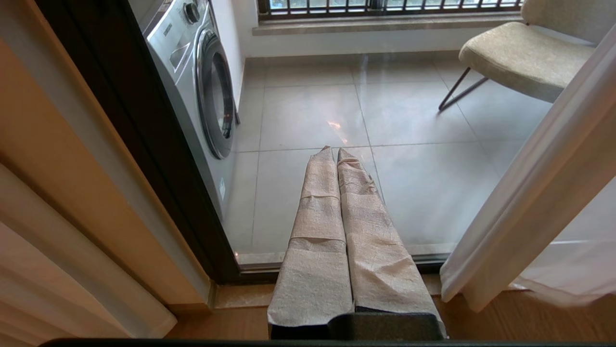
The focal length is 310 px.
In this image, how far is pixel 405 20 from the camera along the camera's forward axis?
1812mm

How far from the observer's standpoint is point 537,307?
109.6 cm

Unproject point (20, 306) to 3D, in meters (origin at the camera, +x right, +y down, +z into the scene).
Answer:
(-0.637, 0.262, 0.687)

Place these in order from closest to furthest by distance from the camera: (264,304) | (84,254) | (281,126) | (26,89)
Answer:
1. (26,89)
2. (84,254)
3. (264,304)
4. (281,126)

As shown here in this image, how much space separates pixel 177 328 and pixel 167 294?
17.3cm

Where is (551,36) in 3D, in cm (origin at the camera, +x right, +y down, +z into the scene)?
(116.8, -73.0, 152.2)

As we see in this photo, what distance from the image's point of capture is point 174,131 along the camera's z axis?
601 mm

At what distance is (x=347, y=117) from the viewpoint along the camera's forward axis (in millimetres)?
1711

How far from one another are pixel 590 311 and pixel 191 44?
1.56 metres

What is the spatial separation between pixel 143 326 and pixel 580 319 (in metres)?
1.41

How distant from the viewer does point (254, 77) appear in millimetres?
1939

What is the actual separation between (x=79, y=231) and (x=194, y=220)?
9.73 inches

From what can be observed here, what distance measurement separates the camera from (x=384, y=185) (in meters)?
1.43

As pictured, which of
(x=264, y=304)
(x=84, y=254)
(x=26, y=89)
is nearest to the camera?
(x=26, y=89)

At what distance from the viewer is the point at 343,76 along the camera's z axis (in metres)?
1.93

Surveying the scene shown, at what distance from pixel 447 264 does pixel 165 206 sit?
0.91 metres

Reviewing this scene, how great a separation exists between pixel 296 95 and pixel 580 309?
1561 millimetres

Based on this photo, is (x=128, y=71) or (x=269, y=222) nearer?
(x=128, y=71)

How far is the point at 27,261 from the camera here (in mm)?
605

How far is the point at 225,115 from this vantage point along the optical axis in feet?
4.14

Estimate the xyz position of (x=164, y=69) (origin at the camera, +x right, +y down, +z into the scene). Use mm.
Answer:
(-360, -283, 762)

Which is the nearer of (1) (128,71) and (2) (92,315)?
(1) (128,71)

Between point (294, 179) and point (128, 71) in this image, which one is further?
point (294, 179)
